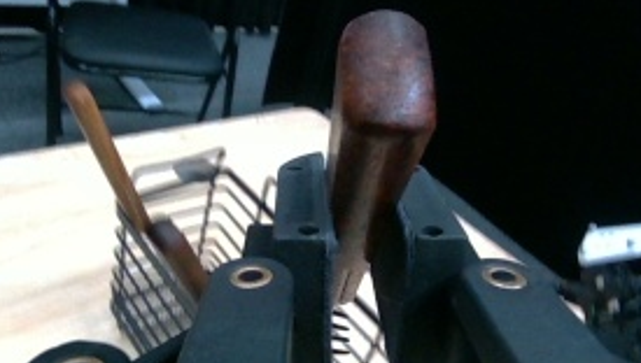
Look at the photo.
(1) Which is at less depth: the point at (145, 319) or the point at (588, 301)?
Solution: The point at (145, 319)
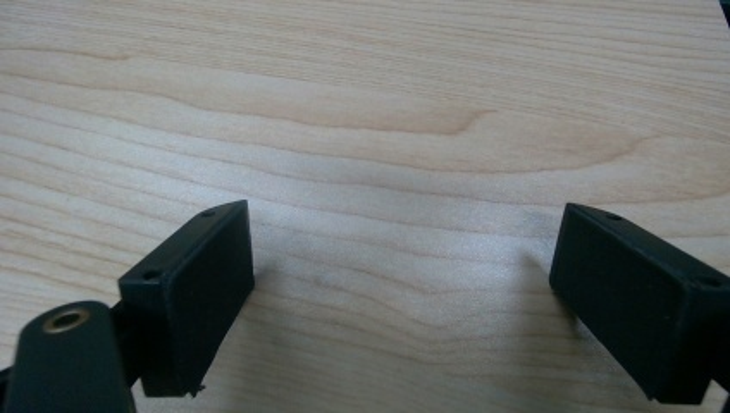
(2) Which is at less depth: the point at (271, 129) or the point at (119, 331)?
Solution: The point at (119, 331)
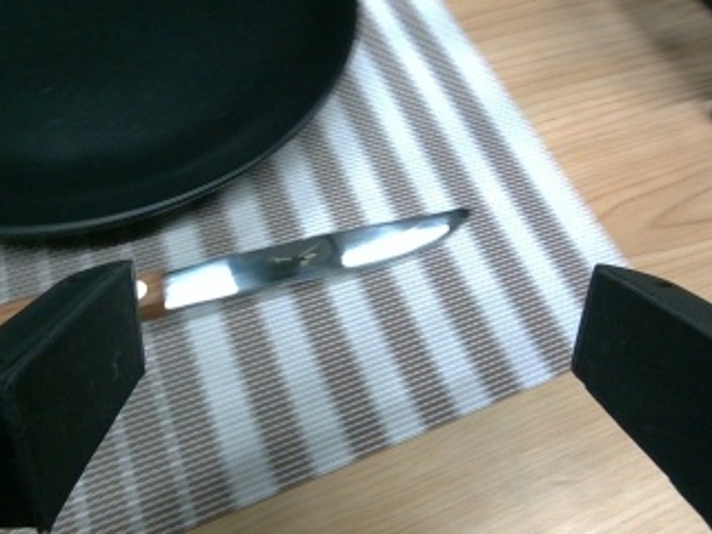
(3) Which is at less depth: the point at (310, 70) or the point at (152, 472)?
Solution: The point at (152, 472)
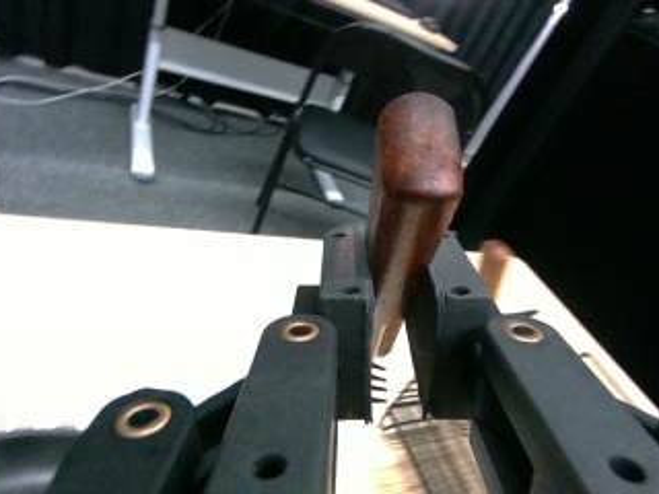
(4) Which is at less depth: the point at (594, 140) or the point at (264, 140)?
Solution: The point at (594, 140)
